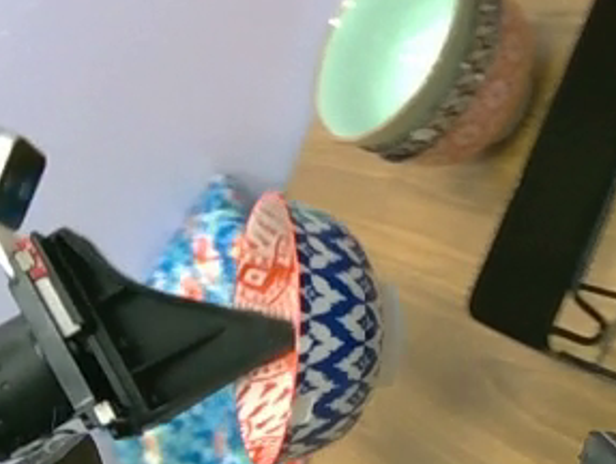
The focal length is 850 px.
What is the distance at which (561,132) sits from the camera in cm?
35.0

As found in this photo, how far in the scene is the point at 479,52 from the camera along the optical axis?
1.419 ft

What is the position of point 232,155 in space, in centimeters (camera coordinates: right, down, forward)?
(-6.7, -6.7, 78.6)

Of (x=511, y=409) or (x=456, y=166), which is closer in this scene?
(x=511, y=409)

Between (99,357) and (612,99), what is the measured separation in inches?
9.95

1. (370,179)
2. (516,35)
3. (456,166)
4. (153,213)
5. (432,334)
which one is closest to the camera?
(516,35)

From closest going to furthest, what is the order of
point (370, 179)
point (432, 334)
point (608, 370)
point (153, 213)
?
point (608, 370), point (432, 334), point (370, 179), point (153, 213)

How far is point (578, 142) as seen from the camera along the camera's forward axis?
354 mm

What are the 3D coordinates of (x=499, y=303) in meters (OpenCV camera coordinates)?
(0.081, 0.030, 0.351)

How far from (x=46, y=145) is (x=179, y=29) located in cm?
14.9

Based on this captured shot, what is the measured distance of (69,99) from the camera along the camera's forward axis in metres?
0.728

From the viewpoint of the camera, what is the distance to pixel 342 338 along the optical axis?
32.6 cm

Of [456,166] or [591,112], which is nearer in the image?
[591,112]

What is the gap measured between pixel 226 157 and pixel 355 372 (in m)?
0.479

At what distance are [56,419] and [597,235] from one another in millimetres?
261

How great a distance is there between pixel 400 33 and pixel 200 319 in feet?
0.699

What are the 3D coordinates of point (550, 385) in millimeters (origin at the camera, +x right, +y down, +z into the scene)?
(116, 73, 392)

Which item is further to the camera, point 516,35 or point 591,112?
point 516,35

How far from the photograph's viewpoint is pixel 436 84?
1.409 ft

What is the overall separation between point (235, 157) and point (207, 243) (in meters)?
0.112

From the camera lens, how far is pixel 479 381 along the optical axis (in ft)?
1.438

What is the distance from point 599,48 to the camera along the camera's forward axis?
0.351 meters

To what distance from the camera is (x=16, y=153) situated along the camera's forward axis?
412 mm
